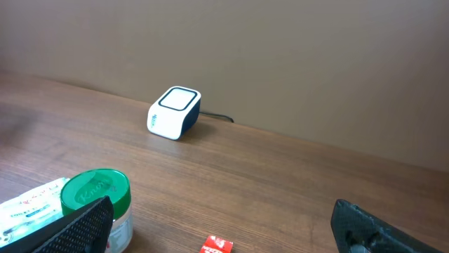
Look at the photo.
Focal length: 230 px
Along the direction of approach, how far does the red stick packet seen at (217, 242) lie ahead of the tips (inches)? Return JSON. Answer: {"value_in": 5.1}
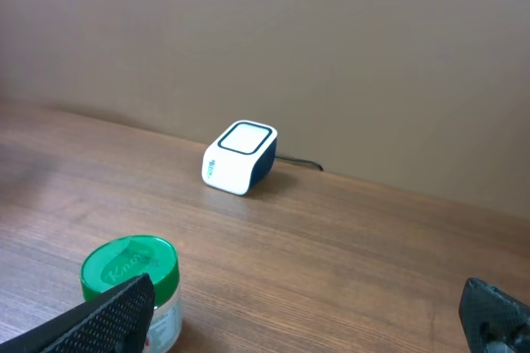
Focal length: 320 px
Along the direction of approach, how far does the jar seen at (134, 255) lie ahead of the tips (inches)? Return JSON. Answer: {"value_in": 4.9}
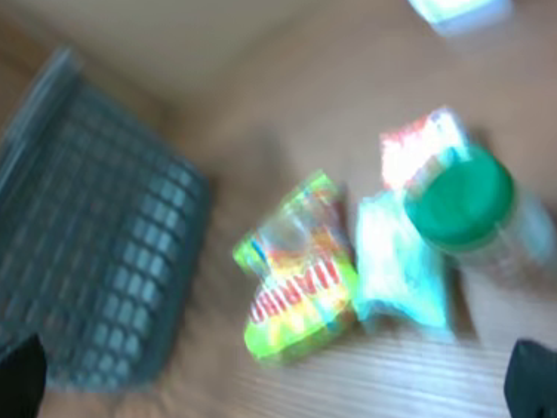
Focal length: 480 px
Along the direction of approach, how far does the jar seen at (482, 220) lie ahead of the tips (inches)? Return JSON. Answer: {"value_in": 7.0}
